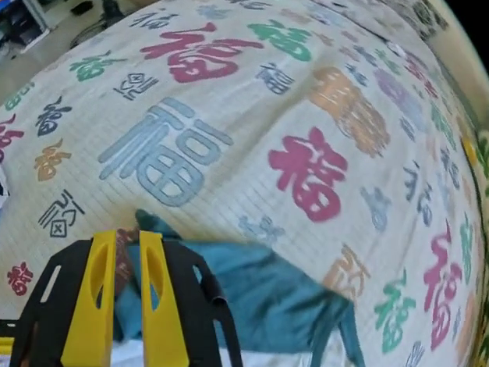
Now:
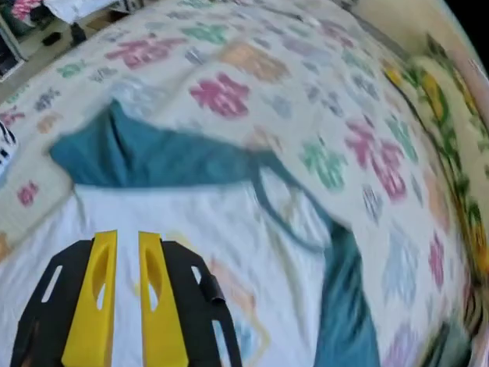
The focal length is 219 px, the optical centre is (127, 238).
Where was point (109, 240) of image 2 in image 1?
moved
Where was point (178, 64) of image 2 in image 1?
[249, 88]
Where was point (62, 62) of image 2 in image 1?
[81, 53]
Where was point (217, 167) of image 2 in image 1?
[277, 313]
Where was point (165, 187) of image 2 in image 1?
hidden
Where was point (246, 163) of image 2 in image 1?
[314, 311]
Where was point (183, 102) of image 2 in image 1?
[256, 175]
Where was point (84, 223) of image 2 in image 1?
hidden
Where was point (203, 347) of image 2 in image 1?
on the gripper
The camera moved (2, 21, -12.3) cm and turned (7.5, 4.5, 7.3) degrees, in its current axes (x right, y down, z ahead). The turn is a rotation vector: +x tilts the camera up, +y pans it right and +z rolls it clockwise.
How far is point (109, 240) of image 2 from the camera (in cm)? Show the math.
Match in image 1: it moved, so can't triangulate
Estimated depth ≈ 10.9 cm
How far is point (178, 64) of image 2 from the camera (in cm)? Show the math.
Match in image 1: (249, 88)
Lens distortion: too large to triangulate
Estimated depth ≈ 43.6 cm
